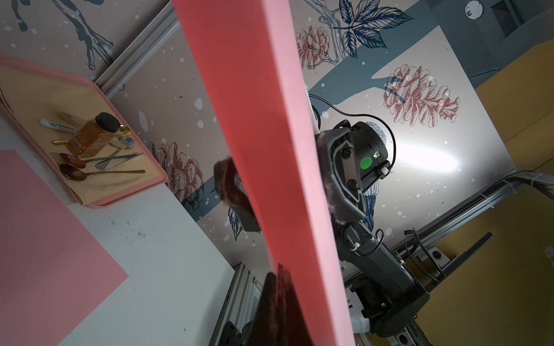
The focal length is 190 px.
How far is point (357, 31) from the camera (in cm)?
57.9
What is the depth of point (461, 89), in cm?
59.0
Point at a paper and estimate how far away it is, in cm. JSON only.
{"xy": [60, 274], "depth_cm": 30.7}
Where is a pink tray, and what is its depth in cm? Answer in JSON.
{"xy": [154, 182], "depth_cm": 58.9}
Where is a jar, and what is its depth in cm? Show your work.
Position in the image: (95, 135)
Edge pixels: (75, 155), (113, 116)
Span in the image = √((113 − 75)² + (155 − 116)²) = 54 px
True span ≈ 11.6 cm
Distance from the camera = focal length × true span / span in the image = 190 × 11.6 / 54 = 40.8 cm
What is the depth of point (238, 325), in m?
0.54
